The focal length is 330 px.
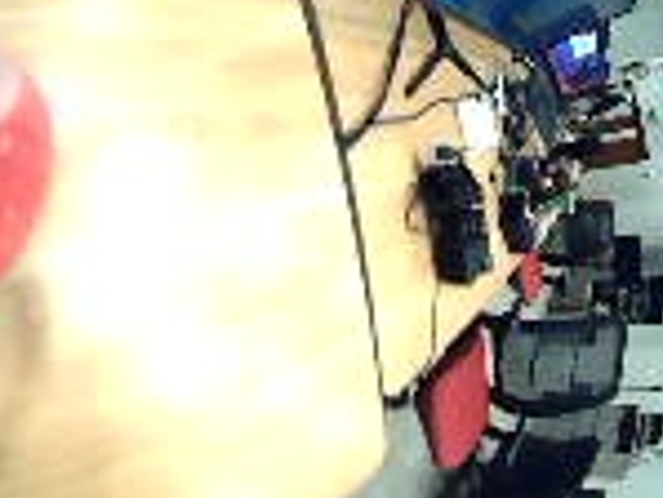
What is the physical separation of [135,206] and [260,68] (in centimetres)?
16.4

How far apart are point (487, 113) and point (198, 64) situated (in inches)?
31.39

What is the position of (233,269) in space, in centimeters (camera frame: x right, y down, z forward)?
(-7.3, 1.7, 24.8)

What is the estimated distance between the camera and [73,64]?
15.2 cm

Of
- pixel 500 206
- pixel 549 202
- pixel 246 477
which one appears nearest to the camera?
pixel 246 477

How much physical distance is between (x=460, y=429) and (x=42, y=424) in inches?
53.96

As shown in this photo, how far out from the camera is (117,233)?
0.185 meters

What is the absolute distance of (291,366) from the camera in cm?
28.9

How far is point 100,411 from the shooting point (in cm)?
17.8

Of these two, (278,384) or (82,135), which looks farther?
(278,384)

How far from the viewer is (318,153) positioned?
309 mm

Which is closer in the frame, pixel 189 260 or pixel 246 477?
pixel 189 260

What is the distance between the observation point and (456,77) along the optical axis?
2.252ft

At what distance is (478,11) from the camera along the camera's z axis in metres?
0.422

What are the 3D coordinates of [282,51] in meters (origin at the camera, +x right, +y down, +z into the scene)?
(-0.042, -0.186, 0.277)

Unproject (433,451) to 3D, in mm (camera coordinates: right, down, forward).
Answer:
(380, 727, 1118)

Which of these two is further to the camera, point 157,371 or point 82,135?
point 157,371

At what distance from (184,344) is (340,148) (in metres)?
0.295

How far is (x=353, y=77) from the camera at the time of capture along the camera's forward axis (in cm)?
42.3

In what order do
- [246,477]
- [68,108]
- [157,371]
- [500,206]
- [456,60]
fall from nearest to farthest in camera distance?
1. [68,108]
2. [157,371]
3. [246,477]
4. [456,60]
5. [500,206]

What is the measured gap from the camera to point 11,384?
13.8 centimetres

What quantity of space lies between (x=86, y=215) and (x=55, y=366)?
98 mm

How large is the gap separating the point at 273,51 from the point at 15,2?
22.1 centimetres
